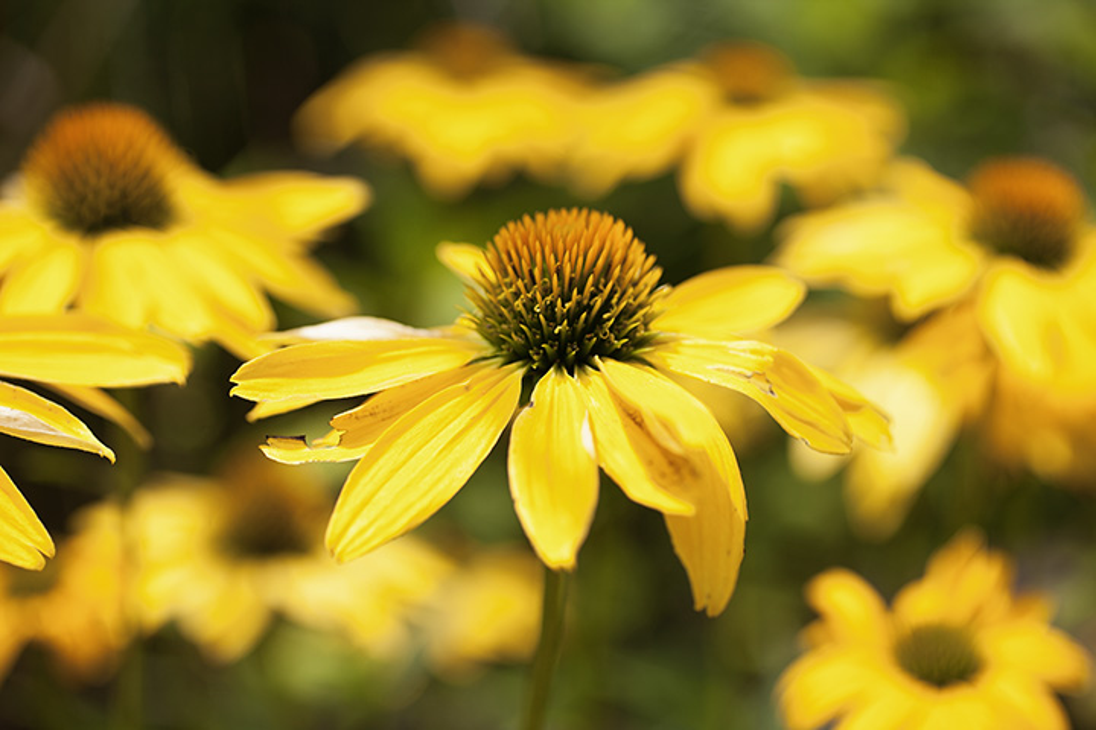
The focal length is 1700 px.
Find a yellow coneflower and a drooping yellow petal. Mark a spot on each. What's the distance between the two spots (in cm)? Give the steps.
Yellow coneflower: pixel (576, 388), depth ~ 23.5 cm
Drooping yellow petal: pixel (347, 368), depth ~ 23.7 cm
Gap in the image plane ~ 3.2 cm
Depth gap = 23.7 - 23.5 = 0.2 cm
Straight-line distance = sqrt(gap in the image plane**2 + depth gap**2) = sqrt(3.2**2 + 0.2**2) = 3.2 cm
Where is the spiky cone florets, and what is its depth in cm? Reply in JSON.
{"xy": [567, 291], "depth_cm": 25.2}
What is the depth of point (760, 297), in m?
0.26
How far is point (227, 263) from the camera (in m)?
0.30
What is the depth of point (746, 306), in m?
0.26
